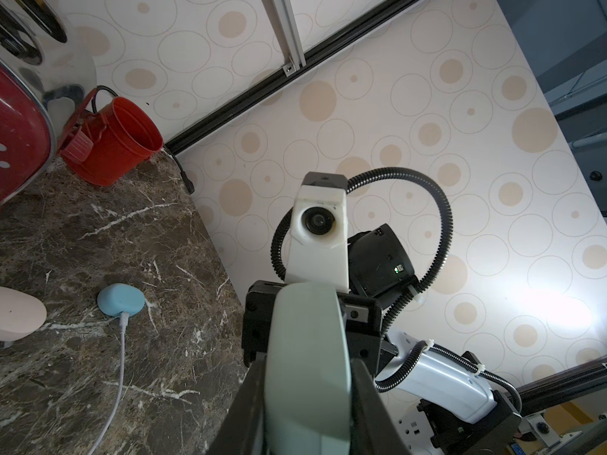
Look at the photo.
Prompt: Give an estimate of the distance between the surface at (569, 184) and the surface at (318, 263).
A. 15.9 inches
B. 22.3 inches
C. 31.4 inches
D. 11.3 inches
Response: C

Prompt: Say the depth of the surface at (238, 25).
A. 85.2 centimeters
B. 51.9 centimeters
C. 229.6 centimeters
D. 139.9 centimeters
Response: B

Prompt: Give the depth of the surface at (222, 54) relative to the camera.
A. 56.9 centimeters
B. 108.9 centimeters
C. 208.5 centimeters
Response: A

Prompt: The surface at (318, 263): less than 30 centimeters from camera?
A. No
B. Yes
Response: B

